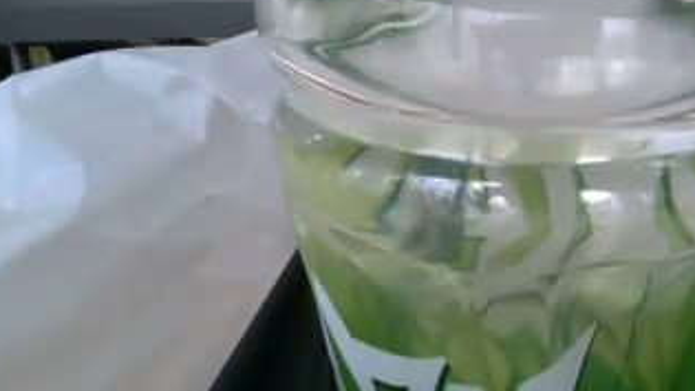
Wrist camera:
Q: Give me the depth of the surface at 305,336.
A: 98 mm
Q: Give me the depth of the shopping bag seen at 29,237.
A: 109 mm
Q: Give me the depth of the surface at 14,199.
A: 109 mm
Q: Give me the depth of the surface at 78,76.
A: 124 mm
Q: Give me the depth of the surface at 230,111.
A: 132 mm
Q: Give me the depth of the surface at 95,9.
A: 368 mm
